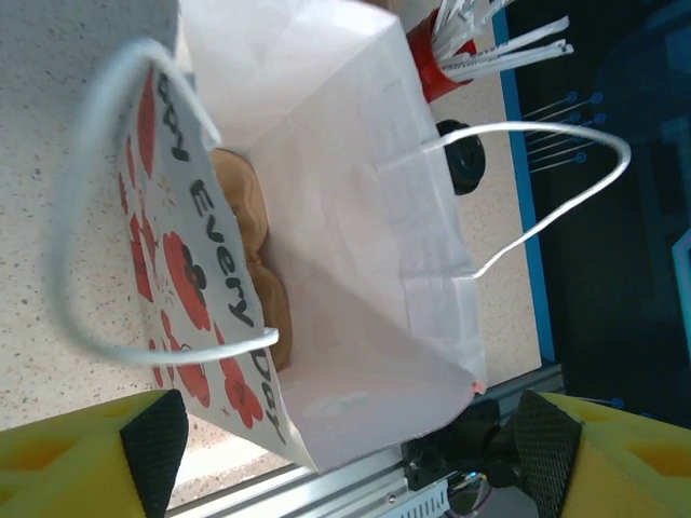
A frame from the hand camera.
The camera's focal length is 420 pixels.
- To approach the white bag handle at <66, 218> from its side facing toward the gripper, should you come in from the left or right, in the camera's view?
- right
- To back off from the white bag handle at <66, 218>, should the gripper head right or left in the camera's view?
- right
